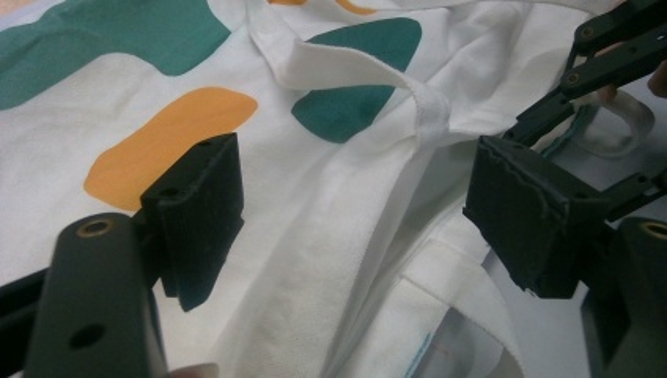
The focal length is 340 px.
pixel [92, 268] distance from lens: 62 millimeters.
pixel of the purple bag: Not in this picture.
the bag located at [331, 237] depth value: 133 millimeters.
